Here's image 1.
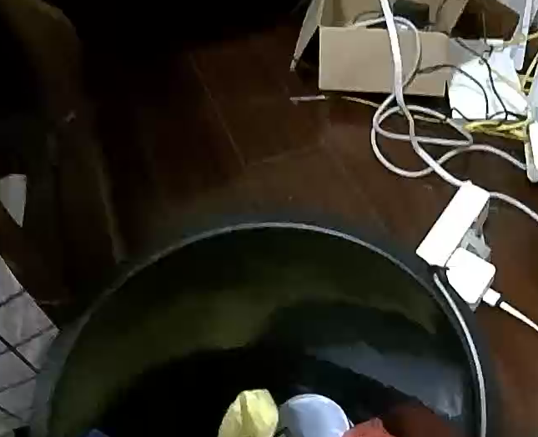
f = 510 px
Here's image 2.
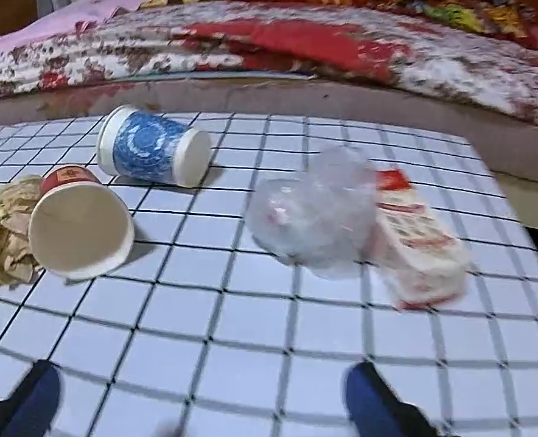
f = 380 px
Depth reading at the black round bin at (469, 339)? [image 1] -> 236 millimeters
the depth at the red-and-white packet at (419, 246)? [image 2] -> 216 millimeters
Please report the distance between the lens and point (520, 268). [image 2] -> 248 millimeters
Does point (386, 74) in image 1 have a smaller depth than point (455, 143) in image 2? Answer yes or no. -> no
